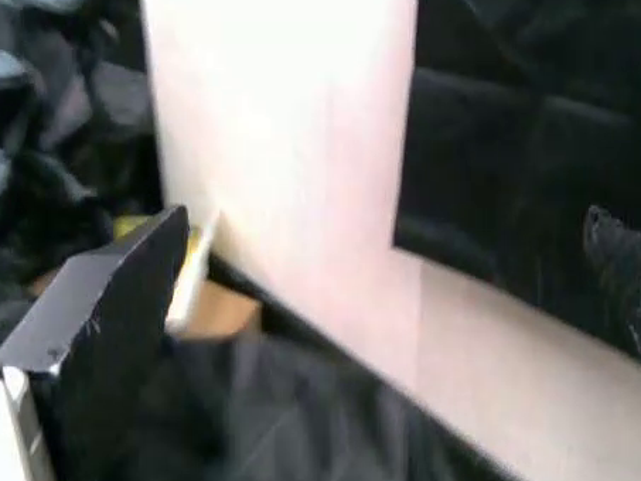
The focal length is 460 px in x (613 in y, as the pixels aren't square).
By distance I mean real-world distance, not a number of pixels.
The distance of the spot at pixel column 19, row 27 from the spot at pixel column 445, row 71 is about 25.7 in.
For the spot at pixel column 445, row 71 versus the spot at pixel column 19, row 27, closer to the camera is the spot at pixel column 445, row 71.
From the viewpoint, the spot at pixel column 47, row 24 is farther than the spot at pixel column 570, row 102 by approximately 15.5 in.
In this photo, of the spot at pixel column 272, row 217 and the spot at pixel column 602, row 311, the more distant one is the spot at pixel column 272, row 217.
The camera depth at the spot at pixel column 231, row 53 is 20.9 in.
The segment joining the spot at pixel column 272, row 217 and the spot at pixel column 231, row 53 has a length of 6.0 in.
